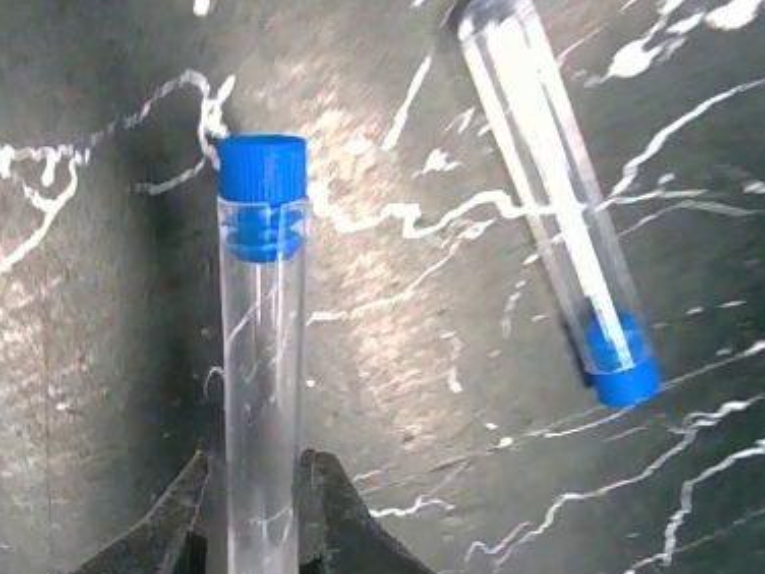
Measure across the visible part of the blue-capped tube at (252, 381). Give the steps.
Real size ≈ 1.2 cm
Edges: (224, 381), (300, 381)
Apparent size = 300 − 224 = 76 px
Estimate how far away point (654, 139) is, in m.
0.17
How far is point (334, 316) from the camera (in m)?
0.17
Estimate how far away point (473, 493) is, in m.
0.19
